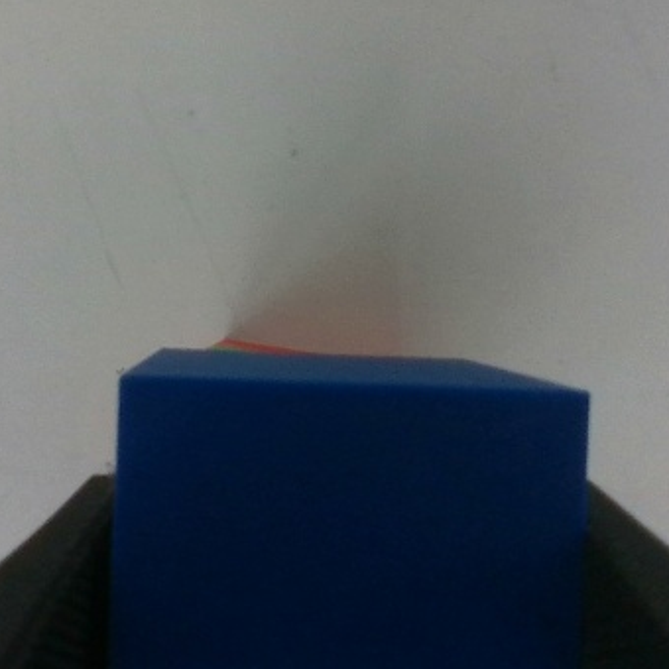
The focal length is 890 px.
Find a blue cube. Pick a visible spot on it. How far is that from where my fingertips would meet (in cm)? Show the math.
Where the fingertips would meet: at (325, 550), depth ≈ 11.9 cm
Blue cube: at (351, 488), depth ≈ 10.5 cm
Ahead = object depth - fingertip depth = 10.5 - 11.9 = -1.4 cm
Right of the fingertips ≈ 0.2 cm
Down from the fingertips ≈ -1.1 cm
Distance = sqrt(ahead^2 + right^2 + down^2) = sqrt((-1.4)^2 + 0.2^2 + (-1.1)^2) = 1.8 cm
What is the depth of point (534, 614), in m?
0.103
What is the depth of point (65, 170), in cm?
23.8
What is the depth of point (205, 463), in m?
0.104
